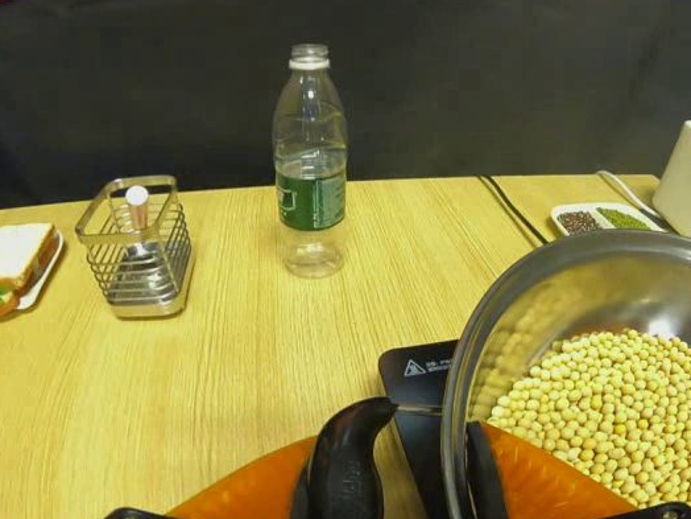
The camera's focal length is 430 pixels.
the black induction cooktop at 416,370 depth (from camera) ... 25.2 cm
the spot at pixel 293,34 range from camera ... 50.1 cm
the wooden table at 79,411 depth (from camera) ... 27.2 cm
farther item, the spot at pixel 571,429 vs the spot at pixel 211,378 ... the spot at pixel 211,378
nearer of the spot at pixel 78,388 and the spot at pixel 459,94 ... the spot at pixel 78,388
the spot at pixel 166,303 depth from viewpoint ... 35.4 cm
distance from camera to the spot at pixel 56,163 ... 58.1 cm
